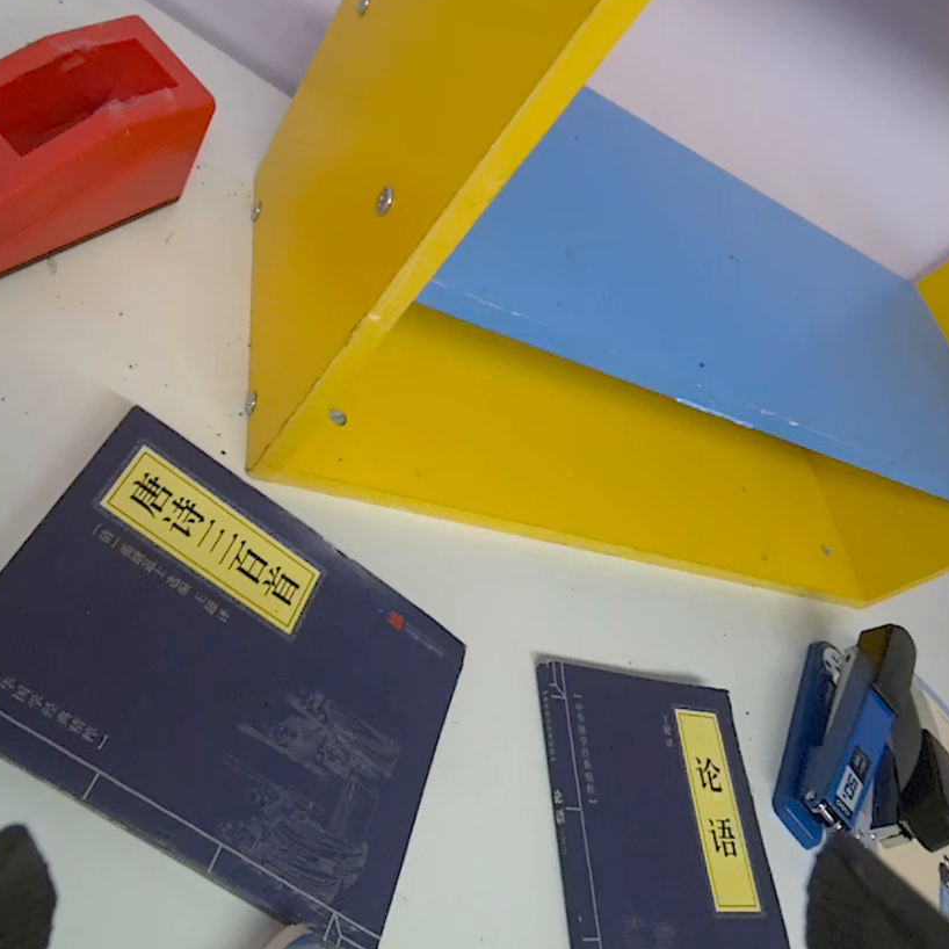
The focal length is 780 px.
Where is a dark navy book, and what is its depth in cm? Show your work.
Location: (185, 660)
Edges: (17, 552), (423, 789)
Apparent span = sqrt((423 - 17)^2 + (789 - 552)^2) = 470 px
Real span: about 19.0 cm
Distance = focal length * real span / apparent span = 780 * 19.0 / 470 = 31.5 cm
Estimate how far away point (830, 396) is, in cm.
42.5
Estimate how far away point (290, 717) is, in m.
0.325
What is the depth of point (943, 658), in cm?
66.7
